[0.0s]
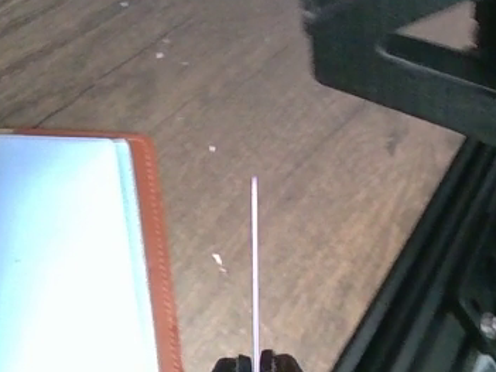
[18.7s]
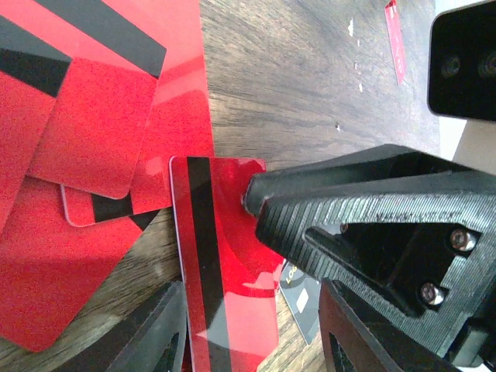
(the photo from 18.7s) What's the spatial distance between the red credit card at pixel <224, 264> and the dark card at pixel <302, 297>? About 68 mm.
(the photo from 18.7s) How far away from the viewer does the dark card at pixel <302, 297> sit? About 163 mm.
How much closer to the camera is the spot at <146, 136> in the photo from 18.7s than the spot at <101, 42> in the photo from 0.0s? 151 mm.
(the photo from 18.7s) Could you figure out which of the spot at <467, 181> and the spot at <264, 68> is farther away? The spot at <264, 68>.
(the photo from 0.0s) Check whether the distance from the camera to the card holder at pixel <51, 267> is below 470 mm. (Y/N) Y.
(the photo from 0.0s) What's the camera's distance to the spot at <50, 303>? About 194 mm.
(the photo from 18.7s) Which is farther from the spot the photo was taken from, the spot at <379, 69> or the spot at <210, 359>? The spot at <379, 69>.
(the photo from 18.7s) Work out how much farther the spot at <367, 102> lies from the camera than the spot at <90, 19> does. About 184 mm.
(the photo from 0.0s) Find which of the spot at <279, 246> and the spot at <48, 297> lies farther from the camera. The spot at <279, 246>.
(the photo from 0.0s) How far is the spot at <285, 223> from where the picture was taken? About 280 mm.
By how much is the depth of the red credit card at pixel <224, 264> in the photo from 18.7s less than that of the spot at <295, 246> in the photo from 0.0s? 166 mm.
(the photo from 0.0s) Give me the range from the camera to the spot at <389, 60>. About 115 mm.
